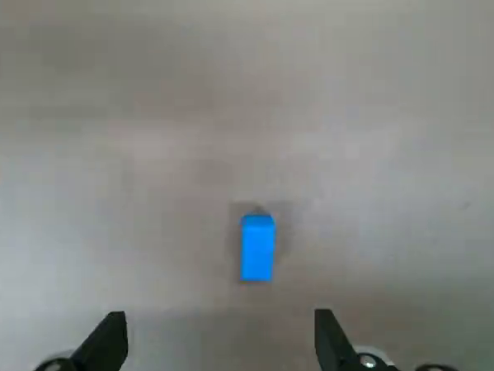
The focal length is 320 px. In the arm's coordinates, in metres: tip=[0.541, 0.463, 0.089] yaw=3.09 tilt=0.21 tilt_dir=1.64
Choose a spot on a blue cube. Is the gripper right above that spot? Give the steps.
Blue cube: pixel (257, 246)
Spot straight below the gripper: (226, 240)
Offset right in the image ≈ 0.021 m
Offset up in the image ≈ 0.006 m
Image right, in the arm's axes = (cos(yaw), sin(yaw)) = (cos(3.09), sin(3.09)) = (-0.999, 0.052)
Image up, in the arm's axes = (-sin(yaw), cos(yaw)) = (-0.052, -0.999)
Move = offset right × image right + offset up × image up = 0.021 × (-0.999, 0.052) + 0.006 × (-0.052, -0.999) = (-0.021, -0.005) m
Target = tip + move = (0.541, 0.463) + (-0.021, -0.005) = (0.520, 0.458) m
Length of the move = √((-0.021)² + (-0.005)²) = 0.022 m
Lined up (within 0.02 m)? 0.022 ≥ 0.02, so no
